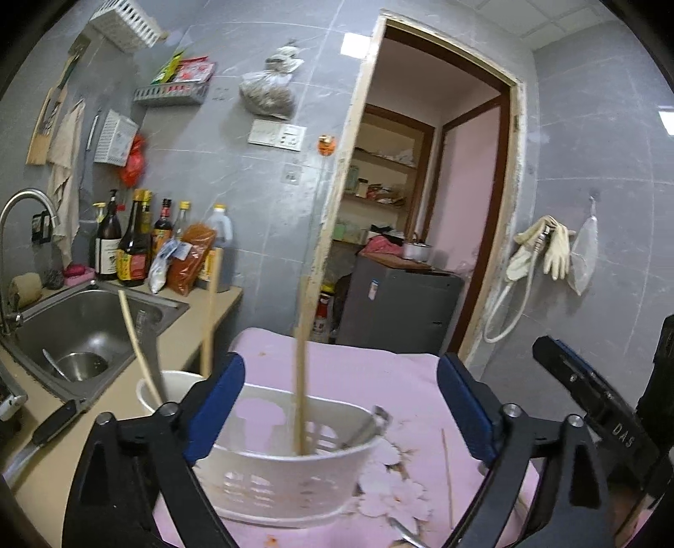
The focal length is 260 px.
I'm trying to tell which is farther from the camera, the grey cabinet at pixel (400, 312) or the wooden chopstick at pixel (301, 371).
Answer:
The grey cabinet
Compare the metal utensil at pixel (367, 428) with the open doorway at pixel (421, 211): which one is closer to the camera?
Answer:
The metal utensil
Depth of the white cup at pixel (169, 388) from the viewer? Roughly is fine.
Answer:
17 cm
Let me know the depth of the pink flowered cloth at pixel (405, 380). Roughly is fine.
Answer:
48 cm
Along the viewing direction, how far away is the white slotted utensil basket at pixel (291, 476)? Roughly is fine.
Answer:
14 cm
